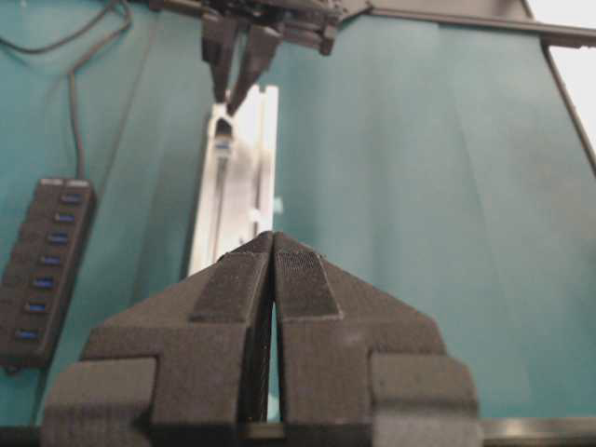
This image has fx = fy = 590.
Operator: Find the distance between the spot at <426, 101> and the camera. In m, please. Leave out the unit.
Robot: 0.631
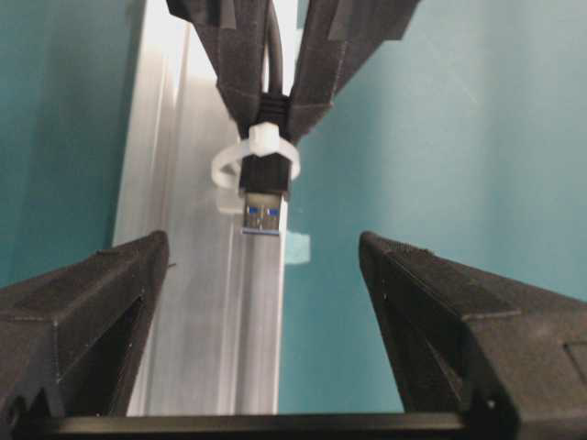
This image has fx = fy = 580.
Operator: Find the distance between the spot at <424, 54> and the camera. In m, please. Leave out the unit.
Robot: 0.263
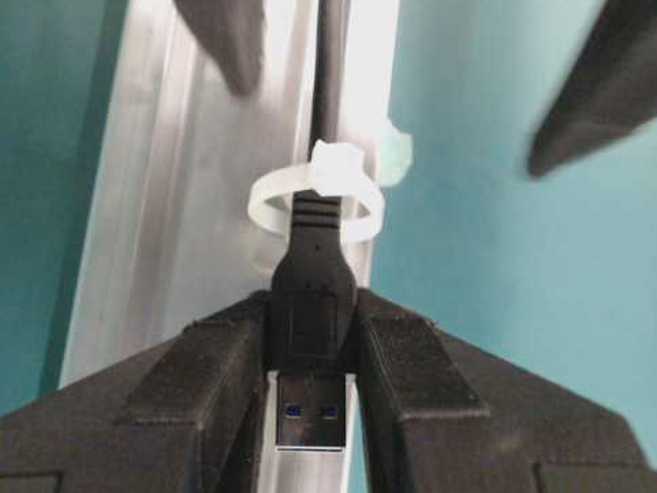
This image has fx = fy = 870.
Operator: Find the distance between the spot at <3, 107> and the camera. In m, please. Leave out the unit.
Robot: 0.213
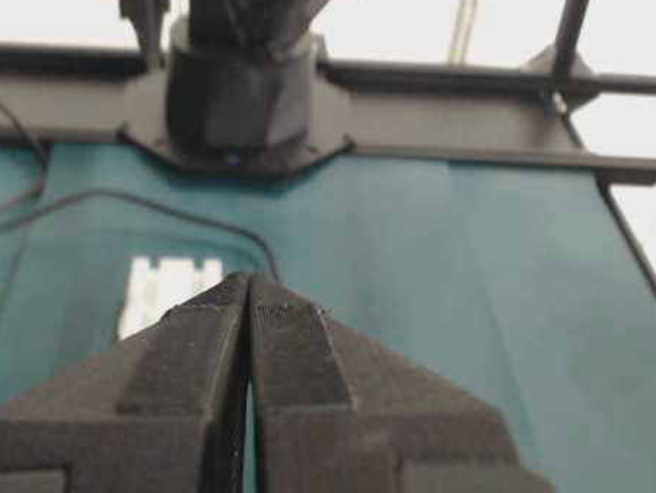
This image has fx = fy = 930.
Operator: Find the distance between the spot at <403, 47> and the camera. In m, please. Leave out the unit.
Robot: 1.300
